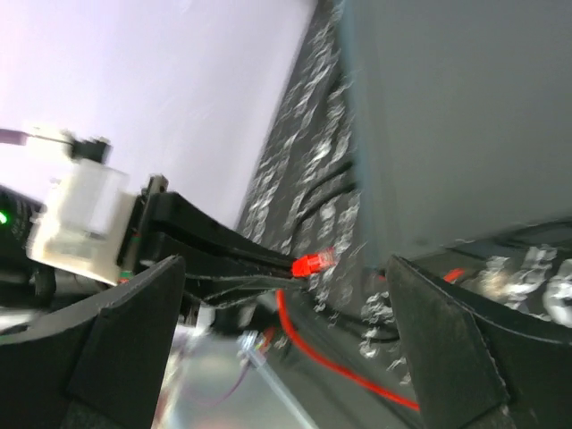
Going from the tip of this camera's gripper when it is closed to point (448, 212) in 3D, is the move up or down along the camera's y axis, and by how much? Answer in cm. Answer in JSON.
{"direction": "up", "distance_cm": 2.2}

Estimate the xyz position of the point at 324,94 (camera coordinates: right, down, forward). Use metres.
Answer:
(0.077, -0.270, 0.760)

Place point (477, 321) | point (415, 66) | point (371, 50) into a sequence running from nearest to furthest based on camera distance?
point (477, 321) < point (415, 66) < point (371, 50)

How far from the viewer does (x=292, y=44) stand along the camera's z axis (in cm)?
93.6

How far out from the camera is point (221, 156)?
918mm

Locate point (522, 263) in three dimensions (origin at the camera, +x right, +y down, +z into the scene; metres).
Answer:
(0.268, 0.052, 0.399)

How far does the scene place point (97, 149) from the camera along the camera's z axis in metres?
0.176

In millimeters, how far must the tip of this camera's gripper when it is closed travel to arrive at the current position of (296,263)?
119

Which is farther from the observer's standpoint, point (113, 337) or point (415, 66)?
point (415, 66)

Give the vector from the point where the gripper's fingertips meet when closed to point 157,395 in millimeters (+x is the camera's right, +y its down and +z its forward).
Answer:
(-43, 41, -31)

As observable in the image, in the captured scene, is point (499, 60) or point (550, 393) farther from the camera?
point (499, 60)

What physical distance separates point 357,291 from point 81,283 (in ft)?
1.387

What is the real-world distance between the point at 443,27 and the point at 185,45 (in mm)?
753

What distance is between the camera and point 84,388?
0.250ft

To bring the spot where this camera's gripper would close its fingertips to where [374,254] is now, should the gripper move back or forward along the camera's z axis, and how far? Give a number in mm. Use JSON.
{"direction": "forward", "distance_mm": 38}

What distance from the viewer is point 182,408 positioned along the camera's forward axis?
933mm

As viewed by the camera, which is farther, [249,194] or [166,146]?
[249,194]

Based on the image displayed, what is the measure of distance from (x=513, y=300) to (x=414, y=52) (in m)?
0.335

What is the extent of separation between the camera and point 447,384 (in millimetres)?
94

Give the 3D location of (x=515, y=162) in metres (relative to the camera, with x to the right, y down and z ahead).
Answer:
(0.090, -0.022, 0.138)

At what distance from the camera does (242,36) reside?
0.858 meters

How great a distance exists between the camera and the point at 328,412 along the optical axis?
0.561 m

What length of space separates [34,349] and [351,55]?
9.52 inches

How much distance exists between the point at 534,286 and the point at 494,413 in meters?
0.389

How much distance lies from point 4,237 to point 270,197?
0.650 metres

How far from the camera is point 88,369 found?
7.8 cm

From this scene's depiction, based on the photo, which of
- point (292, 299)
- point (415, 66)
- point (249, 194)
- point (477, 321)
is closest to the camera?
point (477, 321)
